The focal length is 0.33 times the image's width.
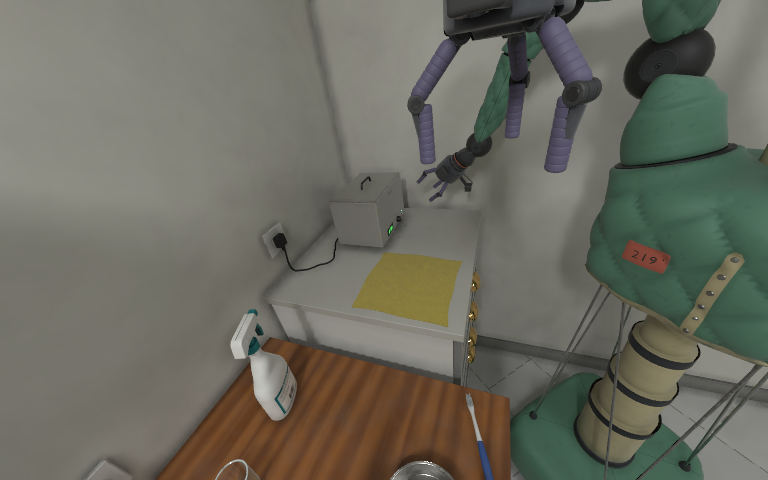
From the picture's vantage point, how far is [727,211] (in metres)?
0.414

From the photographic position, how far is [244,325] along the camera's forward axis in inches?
22.25

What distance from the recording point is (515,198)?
1.069 m

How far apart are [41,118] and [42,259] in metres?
0.213

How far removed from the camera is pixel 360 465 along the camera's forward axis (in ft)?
1.837

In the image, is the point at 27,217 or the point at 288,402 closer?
the point at 27,217

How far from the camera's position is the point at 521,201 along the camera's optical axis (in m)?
1.067

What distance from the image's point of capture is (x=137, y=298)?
1.772ft

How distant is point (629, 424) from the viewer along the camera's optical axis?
802mm

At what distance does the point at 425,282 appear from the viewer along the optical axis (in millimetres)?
791

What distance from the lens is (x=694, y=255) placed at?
44.5cm

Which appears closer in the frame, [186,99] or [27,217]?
[27,217]

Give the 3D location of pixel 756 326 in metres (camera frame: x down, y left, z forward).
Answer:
(0.131, -0.563, 0.414)

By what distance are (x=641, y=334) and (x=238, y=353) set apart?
37.84 inches

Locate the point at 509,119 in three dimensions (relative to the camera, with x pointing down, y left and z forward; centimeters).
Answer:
(-11.8, -12.3, 26.7)

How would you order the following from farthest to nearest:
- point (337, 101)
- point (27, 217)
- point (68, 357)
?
point (337, 101) > point (68, 357) > point (27, 217)

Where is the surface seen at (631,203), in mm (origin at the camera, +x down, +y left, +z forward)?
(-69, -465, 514)

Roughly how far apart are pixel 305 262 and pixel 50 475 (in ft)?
2.157

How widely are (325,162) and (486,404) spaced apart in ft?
3.155

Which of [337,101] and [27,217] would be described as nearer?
[27,217]

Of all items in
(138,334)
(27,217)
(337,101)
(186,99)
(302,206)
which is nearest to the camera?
(27,217)

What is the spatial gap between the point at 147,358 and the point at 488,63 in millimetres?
1185

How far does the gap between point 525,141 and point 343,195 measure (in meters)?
0.658
